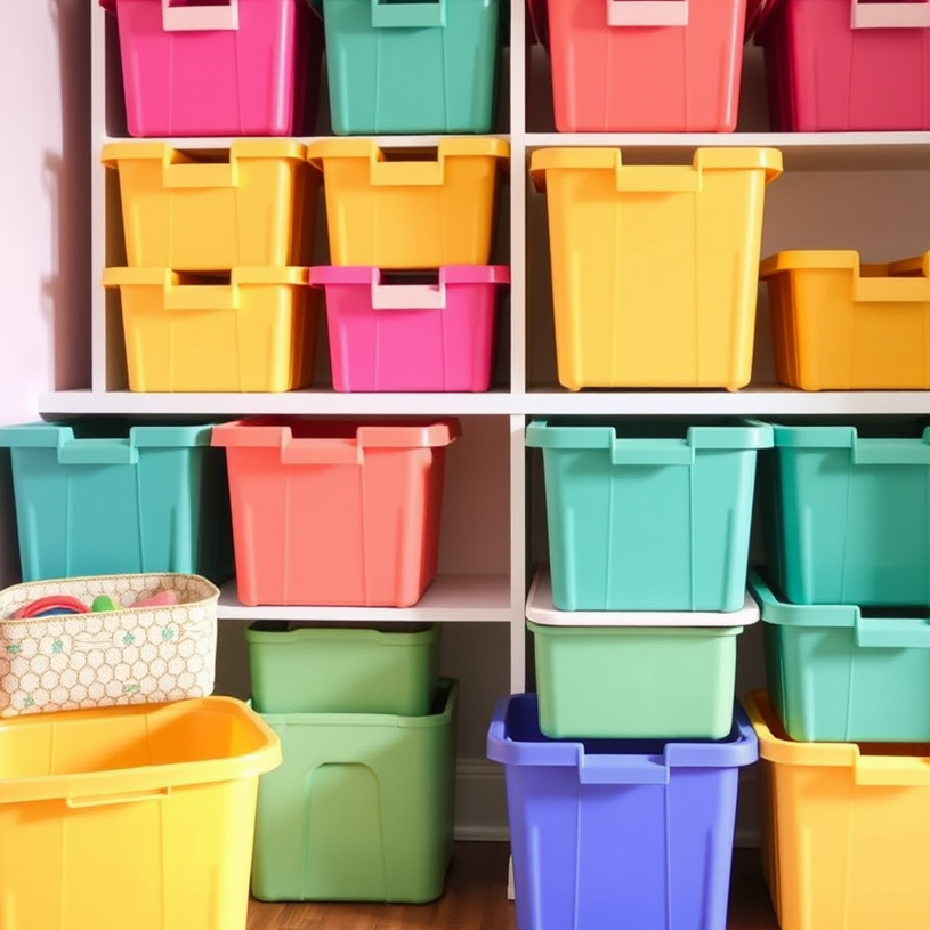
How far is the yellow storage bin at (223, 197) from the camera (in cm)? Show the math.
Edge pixels: (120, 201), (317, 198)
True size ≈ 34.9 cm
Size in pixels = √((317 − 120)² + (201 − 198)²) = 197 px
Focal length ≈ 1540 px
Distance = focal length × true size ÷ size in pixels = 1540 × 34.9 ÷ 197 = 272.8 cm
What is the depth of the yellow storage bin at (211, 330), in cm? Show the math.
Edge pixels: (123, 327), (317, 327)
True size ≈ 34.3 cm
Size in pixels = 317 − 123 = 194 px
Distance = focal length × true size ÷ size in pixels = 1540 × 34.3 ÷ 194 = 272.3 cm
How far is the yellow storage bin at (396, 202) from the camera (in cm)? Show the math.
Edge pixels: (308, 158), (509, 154)
True size ≈ 35.4 cm
Size in pixels = √((509 − 308)² + (158 − 154)²) = 201 px
Distance = focal length × true size ÷ size in pixels = 1540 × 35.4 ÷ 201 = 271.2 cm
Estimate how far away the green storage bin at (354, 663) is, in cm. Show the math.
Edge pixels: (248, 667), (437, 669)
True size ≈ 33.5 cm
Size in pixels = √((437 − 248)² + (669 − 667)²) = 189 px
Distance = focal length × true size ÷ size in pixels = 1540 × 33.5 ÷ 189 = 273.0 cm
